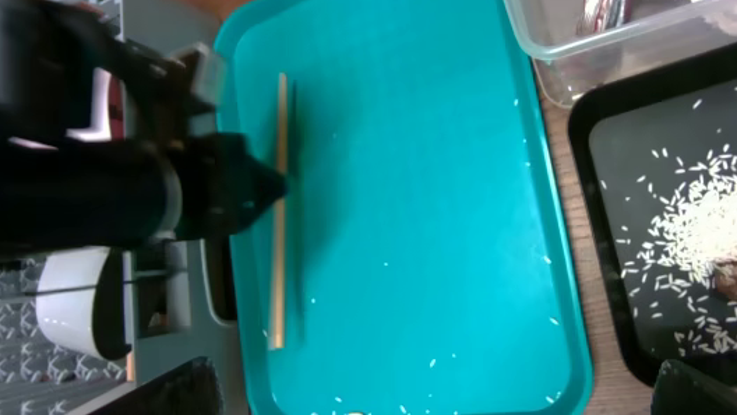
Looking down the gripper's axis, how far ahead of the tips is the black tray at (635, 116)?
roughly 23.5 cm

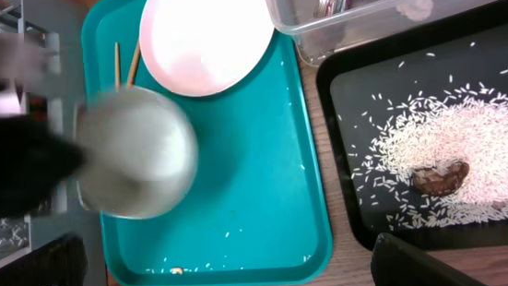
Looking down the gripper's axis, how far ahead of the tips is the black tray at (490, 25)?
roughly 20.9 cm

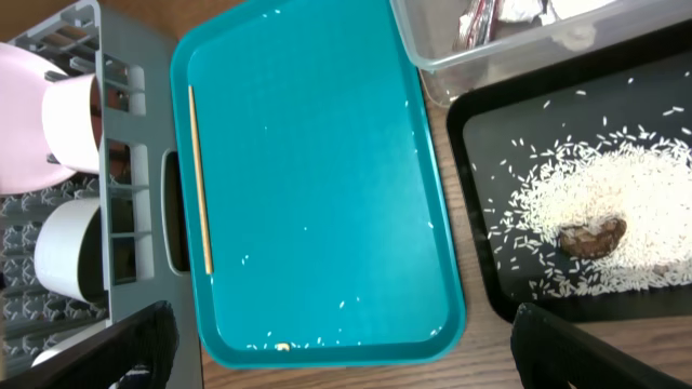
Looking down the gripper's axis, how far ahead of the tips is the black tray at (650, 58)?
roughly 20.9 cm

